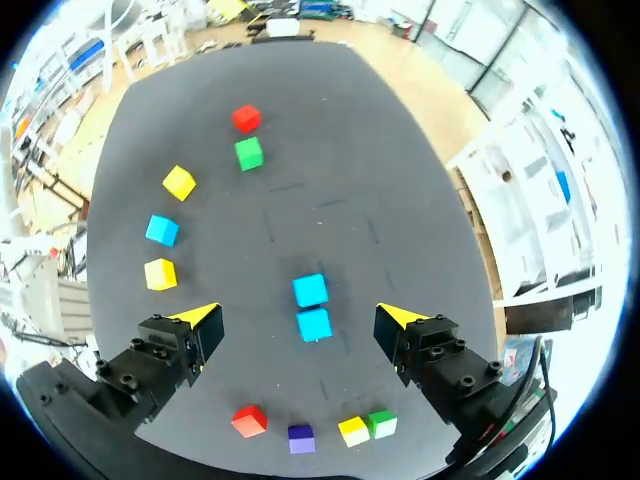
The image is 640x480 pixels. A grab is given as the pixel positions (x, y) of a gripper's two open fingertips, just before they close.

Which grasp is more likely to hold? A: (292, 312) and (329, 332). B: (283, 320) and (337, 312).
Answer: B

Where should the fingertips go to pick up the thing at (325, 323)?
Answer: [[288, 327], [334, 316]]

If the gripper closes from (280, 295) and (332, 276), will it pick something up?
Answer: Yes

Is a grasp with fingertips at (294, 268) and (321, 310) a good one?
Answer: No

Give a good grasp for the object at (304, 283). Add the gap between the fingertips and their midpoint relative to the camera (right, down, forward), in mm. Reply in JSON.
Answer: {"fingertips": [[278, 291], [337, 288]], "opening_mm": 69, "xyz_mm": [1, 65, 237]}

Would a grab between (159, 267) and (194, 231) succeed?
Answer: No

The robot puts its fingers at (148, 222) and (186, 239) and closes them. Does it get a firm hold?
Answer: Yes

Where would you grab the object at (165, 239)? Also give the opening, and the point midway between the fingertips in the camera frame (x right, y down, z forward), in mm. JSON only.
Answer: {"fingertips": [[155, 257], [173, 209]], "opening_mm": 68, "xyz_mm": [-189, 0, 234]}

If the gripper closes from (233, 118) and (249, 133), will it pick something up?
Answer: Yes

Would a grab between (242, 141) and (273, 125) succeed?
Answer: No

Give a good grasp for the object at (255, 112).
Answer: [[231, 130], [261, 114]]

